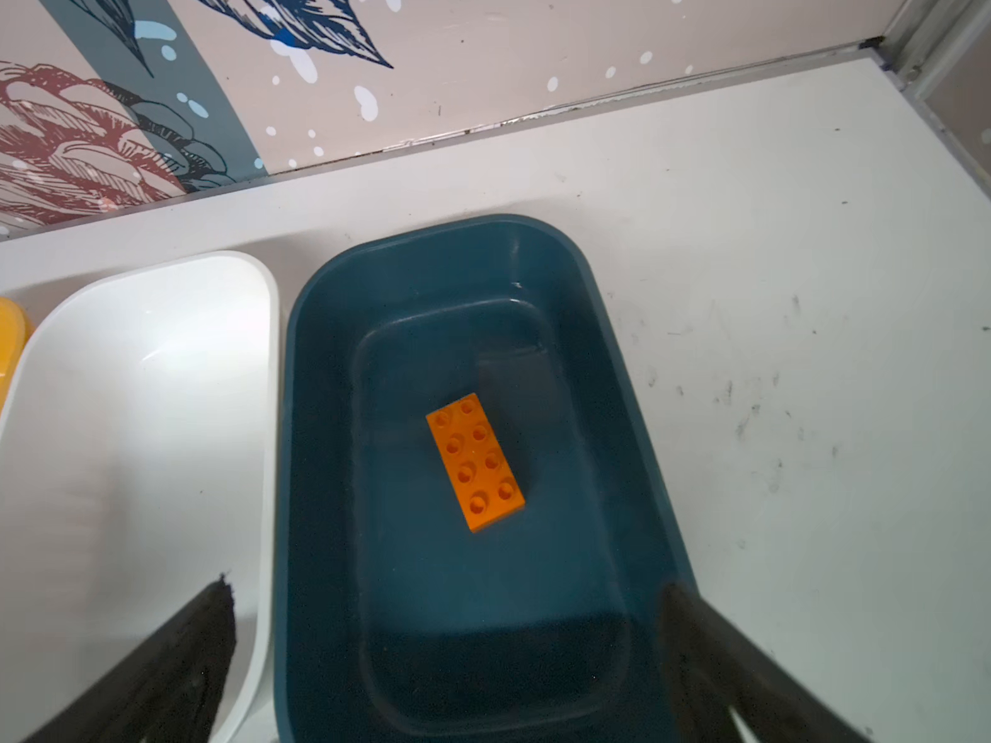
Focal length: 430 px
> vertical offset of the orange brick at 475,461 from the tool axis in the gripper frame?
down by 62 mm
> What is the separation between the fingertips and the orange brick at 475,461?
135 mm
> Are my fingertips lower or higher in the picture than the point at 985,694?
higher
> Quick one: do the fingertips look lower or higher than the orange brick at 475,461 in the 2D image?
lower
